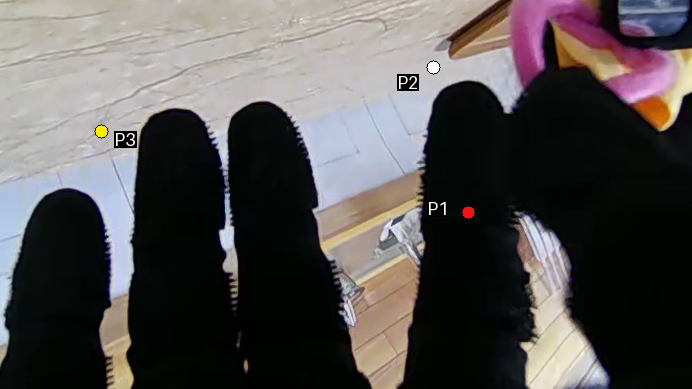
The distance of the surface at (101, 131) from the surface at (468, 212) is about 34.7 centimeters.
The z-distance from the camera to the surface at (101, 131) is 38.8 centimeters.
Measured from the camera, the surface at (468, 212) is 11.1 centimeters away.
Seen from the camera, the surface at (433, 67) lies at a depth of 65.4 centimeters.
